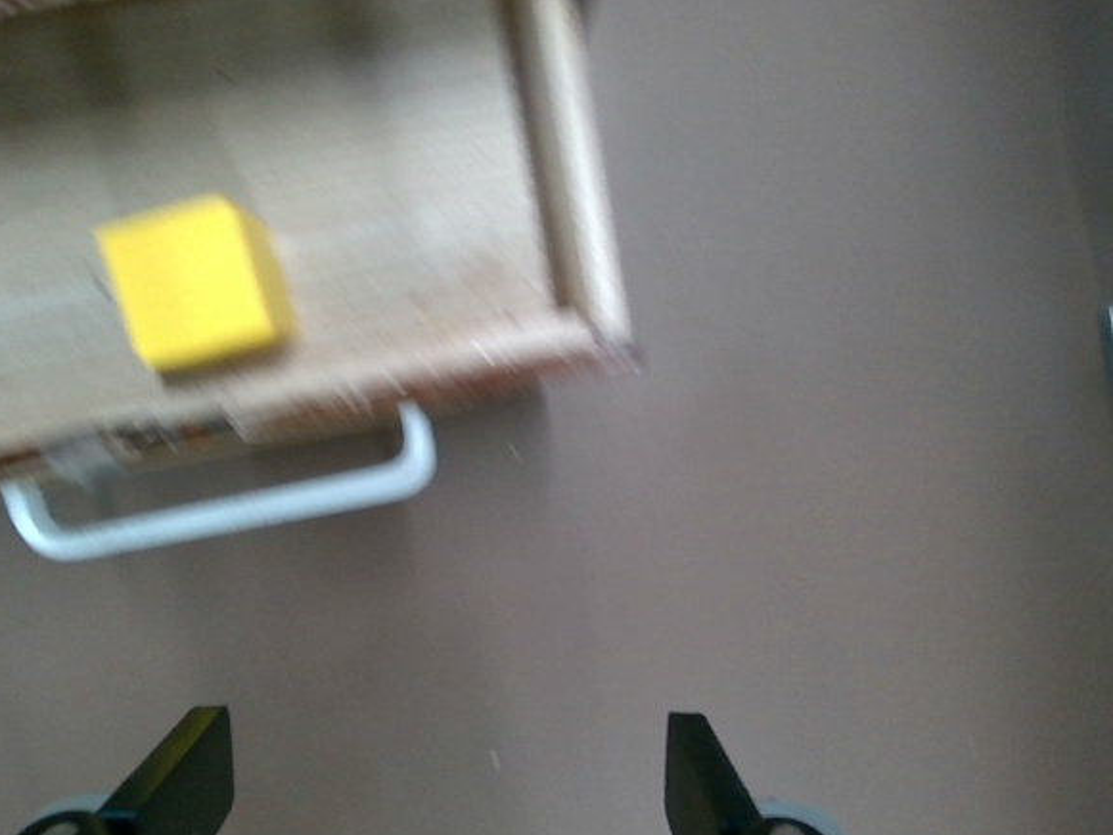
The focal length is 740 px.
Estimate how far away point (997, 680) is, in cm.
45.9
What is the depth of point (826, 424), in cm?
44.2
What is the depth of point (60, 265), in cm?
30.6
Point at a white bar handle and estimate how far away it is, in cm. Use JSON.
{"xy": [382, 485], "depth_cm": 29.2}
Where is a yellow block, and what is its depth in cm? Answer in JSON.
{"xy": [196, 274], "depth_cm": 26.0}
